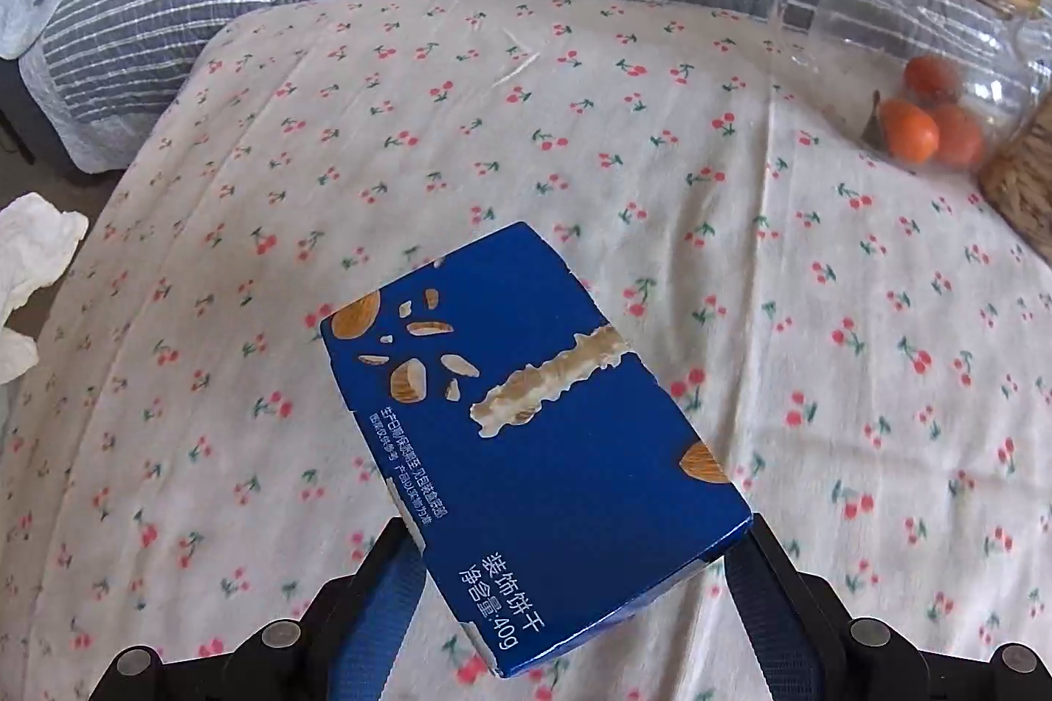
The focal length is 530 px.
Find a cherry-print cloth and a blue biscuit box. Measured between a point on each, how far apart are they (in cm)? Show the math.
Cherry-print cloth: at (938, 415), depth ≈ 18.8 cm
Blue biscuit box: at (553, 489), depth ≈ 9.4 cm
Difference in the image plane ≈ 15.8 cm
Depth difference = 18.8 - 9.4 = 9.4 cm
Distance = √(difference in the image plane² + depth difference²) = √(15.8² + 9.4²) = 18.4 cm
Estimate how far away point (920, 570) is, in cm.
16.5
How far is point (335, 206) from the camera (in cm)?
23.0
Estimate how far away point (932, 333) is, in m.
0.202
